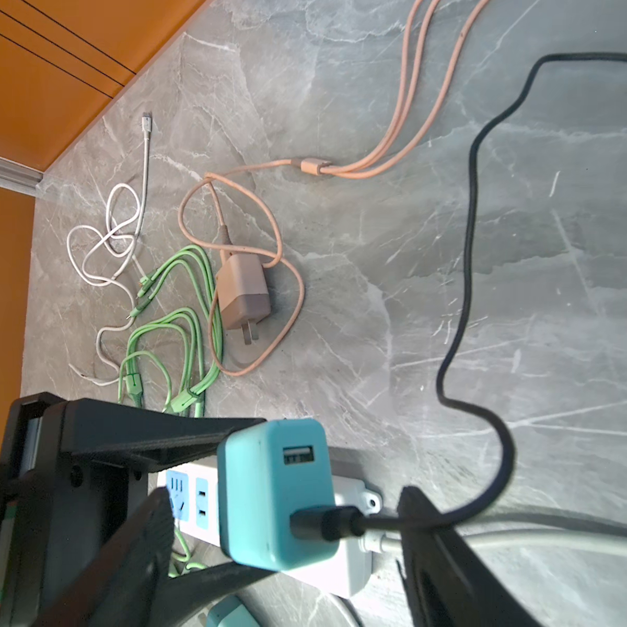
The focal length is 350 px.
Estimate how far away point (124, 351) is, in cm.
42.9
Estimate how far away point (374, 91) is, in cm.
24.4
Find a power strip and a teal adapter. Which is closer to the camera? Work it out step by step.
Power strip: pixel (339, 576), depth ≈ 19.3 cm
Teal adapter: pixel (273, 462), depth ≈ 11.2 cm
Depths: 11.2 < 19.3
Closer to the camera: teal adapter
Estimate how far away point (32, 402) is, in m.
0.148
